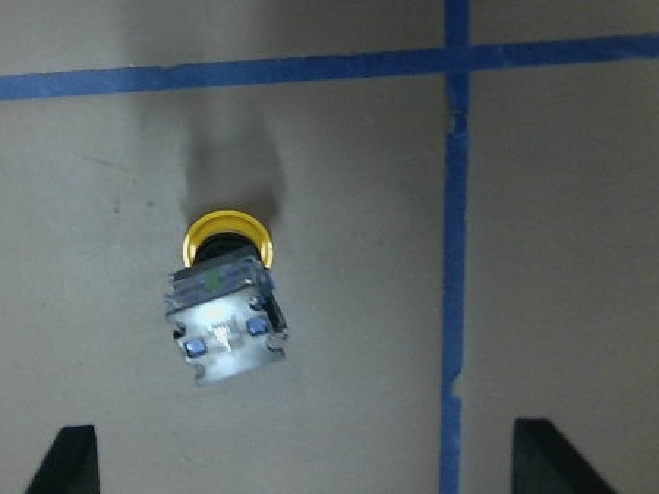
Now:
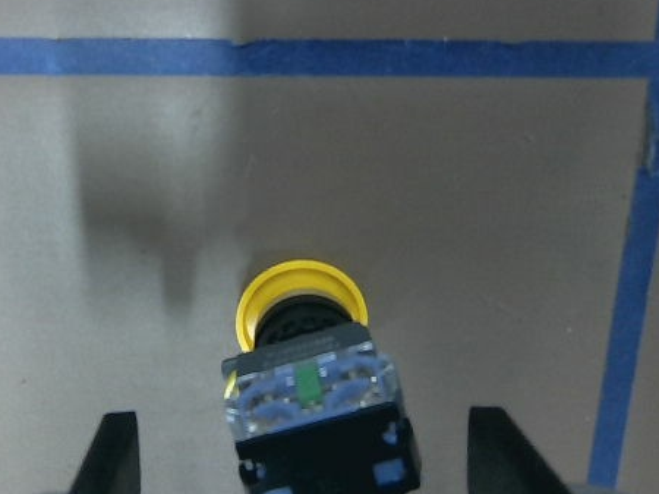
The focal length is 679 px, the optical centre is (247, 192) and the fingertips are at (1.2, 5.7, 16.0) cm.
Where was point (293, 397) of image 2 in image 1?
[204, 288]
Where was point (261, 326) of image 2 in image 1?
[196, 254]
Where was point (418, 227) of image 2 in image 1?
[298, 183]
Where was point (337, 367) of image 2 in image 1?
[230, 270]
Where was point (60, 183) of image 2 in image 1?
[57, 169]
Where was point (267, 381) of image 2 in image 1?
[190, 282]
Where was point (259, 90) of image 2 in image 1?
[182, 98]
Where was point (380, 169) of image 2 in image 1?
[268, 146]
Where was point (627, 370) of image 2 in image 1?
[459, 273]
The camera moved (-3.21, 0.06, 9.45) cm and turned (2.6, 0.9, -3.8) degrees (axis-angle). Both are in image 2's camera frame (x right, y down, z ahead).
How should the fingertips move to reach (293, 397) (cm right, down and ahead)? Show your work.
Match in image 1: (204, 288)
Lens distortion: small
Without the rotation = (204, 288) rotated by (-2.6, -0.9, 3.8) degrees = (186, 316)
Parallax in x = 186 − 293 = -107 px
Pixels from centre = 186 − 247 = -61 px
Depth = (focal length × move right − pixels from centre × move ahead) ÷ parallax = (679 × (-3.21) − (-61) × 9.45) ÷ (-107) = (-2179.59 − (-576.45)) ÷ (-107) = -1603.14 ÷ (-107) = 15.0 cm
Right of the camera = (x − centre x) × depth ÷ focal length = (293 − 247) × 15.0 ÷ 679 = 1.0 cm
Down from the camera = (y − centre y) × depth ÷ focal length = (397 − 192) × 15.0 ÷ 679 = 4.5 cm
From the fingertips = (right, down, depth) − fingertips = (1.0, 4.5, 15.0) − (1.2, 5.7, 16.0) = (-0.2, -1.2, -1.0) cm
Between the fingers? maybe
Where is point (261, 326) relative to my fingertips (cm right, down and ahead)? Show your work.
Match in image 1: (196, 254)
Lens distortion: small
Without the rotation = (196, 254) rotated by (-2.6, -0.9, 3.8) degrees = (180, 281)
Parallax in x = 180 − 261 = -81 px
Pixels from centre = 180 − 247 = -67 px
Depth = (focal length × move right − pixels from centre × move ahead) ÷ parallax = (679 × (-3.21) − (-67) × 9.45) ÷ (-81) = (-2179.59 − (-633.15)) ÷ (-81) = -1546.44 ÷ (-81) = 19.1 cm
Right of the camera = (x − centre x) × depth ÷ focal length = (261 − 247) × 19.1 ÷ 679 = 0.4 cm
Down from the camera = (y − centre y) × depth ÷ focal length = (326 − 192) × 19.1 ÷ 679 = 3.8 cm
From the fingertips = (right, down, depth) − fingertips = (0.4, 3.8, 19.1) − (1.2, 5.7, 16.0) = (-0.8, -1.9, 3.1) cm
Between the fingers? no
